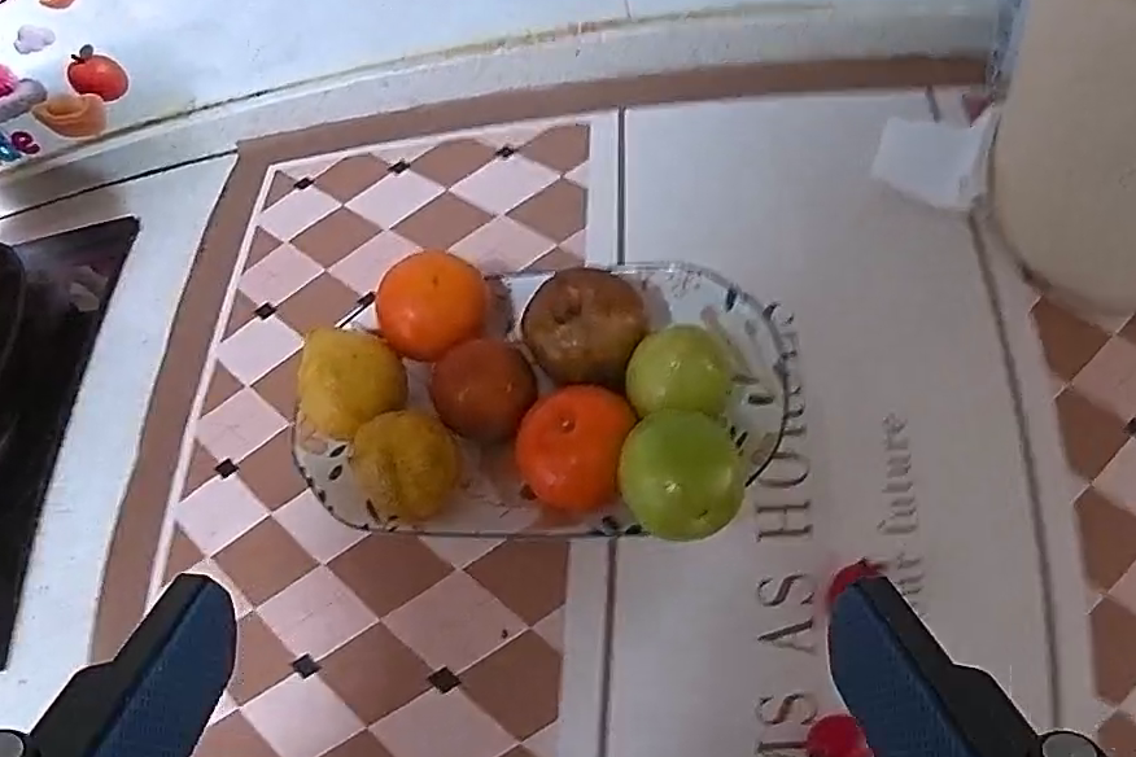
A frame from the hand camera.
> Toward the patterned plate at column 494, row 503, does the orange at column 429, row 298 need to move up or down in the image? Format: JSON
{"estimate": "down"}
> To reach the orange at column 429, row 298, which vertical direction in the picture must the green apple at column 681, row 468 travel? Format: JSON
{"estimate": "up"}
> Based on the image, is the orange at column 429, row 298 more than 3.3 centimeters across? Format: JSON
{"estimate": true}
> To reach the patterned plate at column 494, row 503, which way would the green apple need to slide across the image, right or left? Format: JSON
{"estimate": "left"}
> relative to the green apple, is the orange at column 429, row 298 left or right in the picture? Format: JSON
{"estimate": "left"}
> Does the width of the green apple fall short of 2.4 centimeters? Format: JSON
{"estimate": false}
